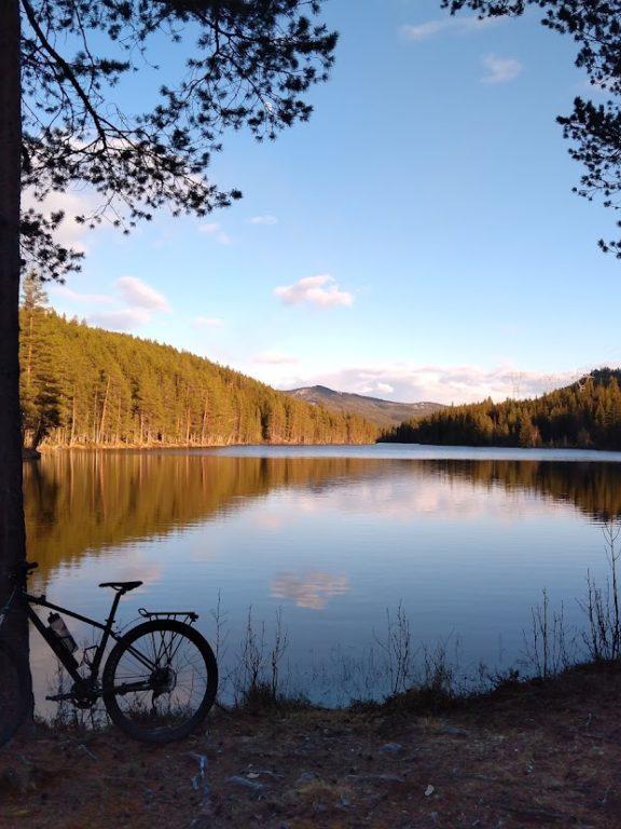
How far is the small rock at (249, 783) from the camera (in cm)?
536.3
